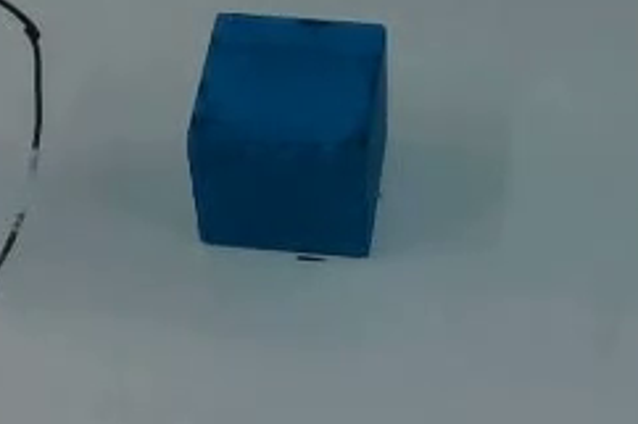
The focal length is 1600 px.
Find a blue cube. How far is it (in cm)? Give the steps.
Location: (293, 96)
Opposite edges: (279, 250), (295, 18)
Span in pixels = √((295 − 279)² + (250 − 18)²) = 233 px
Real span ≈ 6.7 cm
Depth = focal length × real span ÷ span in pixels = 1600 × 6.7 ÷ 233 = 46.0 cm
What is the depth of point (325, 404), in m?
0.434
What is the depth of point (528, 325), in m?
0.451
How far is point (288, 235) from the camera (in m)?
0.458
